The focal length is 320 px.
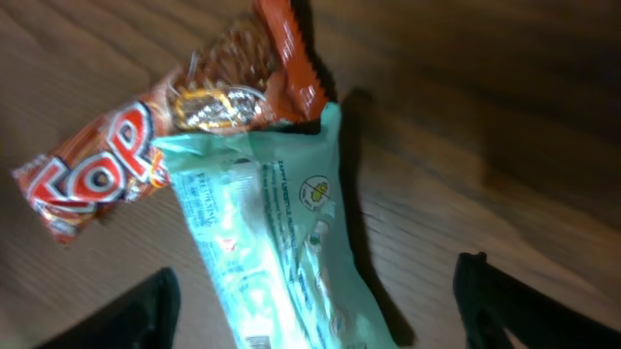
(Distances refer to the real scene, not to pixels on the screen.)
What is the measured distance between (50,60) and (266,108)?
0.142 m

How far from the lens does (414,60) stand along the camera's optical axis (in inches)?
4.64

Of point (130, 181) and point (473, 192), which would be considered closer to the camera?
point (473, 192)

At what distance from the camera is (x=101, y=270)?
19.9 cm

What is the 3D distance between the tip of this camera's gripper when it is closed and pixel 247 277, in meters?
0.038

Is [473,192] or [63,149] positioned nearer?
[473,192]

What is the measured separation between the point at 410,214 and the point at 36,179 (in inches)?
7.19

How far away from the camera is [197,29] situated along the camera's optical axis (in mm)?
143

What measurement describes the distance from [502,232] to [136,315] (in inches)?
4.95

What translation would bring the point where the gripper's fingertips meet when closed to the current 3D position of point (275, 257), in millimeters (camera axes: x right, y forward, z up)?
(-12, 21, 4)

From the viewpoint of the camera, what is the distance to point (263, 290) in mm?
122

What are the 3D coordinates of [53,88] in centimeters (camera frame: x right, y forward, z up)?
(-14.5, 17.8, 4.8)

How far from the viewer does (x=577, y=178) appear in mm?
110

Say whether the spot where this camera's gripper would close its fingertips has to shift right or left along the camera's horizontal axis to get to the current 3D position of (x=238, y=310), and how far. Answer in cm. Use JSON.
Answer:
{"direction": "left", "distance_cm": 2.9}

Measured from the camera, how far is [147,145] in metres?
0.141

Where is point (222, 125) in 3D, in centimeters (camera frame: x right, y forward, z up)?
(-3.5, 12.8, 1.9)

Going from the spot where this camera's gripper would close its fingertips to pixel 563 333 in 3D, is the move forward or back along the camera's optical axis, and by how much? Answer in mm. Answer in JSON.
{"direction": "back", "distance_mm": 38}

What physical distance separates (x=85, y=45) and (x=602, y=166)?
23.5 cm

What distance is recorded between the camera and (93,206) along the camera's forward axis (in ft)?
0.532

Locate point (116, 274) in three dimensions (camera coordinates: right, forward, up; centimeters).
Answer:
(-11.9, 19.5, -6.4)

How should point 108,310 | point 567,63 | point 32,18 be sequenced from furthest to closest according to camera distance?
point 32,18
point 567,63
point 108,310

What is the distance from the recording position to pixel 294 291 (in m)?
0.117

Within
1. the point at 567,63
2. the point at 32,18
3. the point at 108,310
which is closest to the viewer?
the point at 108,310

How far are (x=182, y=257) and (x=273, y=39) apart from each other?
0.125m

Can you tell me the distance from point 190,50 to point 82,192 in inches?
3.49

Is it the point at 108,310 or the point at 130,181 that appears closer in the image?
the point at 108,310

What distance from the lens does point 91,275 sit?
7.99 inches
